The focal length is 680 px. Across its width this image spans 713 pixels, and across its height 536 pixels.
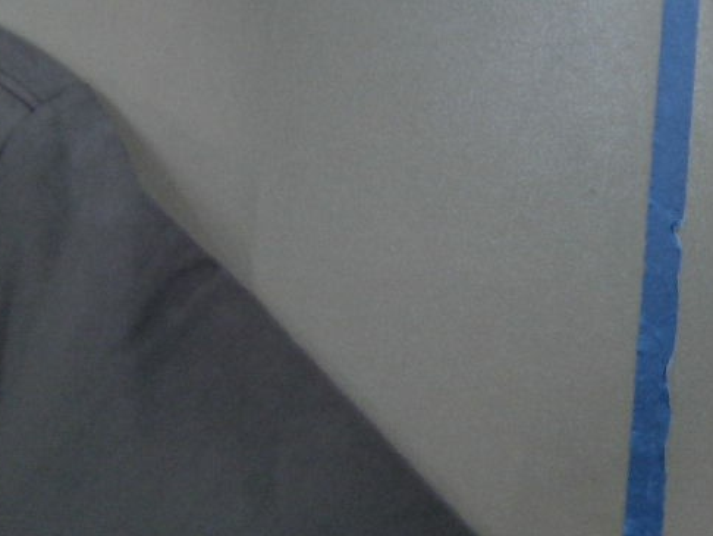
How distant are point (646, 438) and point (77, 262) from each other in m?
0.17

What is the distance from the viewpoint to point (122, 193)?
0.676ft

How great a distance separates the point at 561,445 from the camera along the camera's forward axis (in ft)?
0.59

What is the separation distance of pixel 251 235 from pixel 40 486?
0.09 metres

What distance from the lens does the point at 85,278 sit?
0.20m

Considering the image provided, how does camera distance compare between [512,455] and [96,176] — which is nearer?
[512,455]

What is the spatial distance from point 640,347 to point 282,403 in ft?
0.33

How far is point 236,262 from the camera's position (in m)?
0.20

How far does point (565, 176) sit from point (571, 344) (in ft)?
0.15

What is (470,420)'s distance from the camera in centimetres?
18.5

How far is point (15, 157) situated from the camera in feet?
0.69

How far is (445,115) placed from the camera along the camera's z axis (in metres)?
0.20

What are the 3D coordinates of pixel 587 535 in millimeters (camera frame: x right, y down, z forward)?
(61, 71, 177)

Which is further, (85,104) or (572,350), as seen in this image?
(85,104)

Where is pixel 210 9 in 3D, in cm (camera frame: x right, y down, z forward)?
(-4.5, -7.9, 21.0)

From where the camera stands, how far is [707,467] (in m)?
0.17

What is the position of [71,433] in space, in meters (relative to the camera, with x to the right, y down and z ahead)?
(-0.081, 0.047, 0.201)

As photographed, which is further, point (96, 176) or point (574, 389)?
point (96, 176)

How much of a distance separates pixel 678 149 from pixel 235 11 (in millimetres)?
137

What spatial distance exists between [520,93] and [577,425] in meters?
0.09

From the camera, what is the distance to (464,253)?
19.0 cm
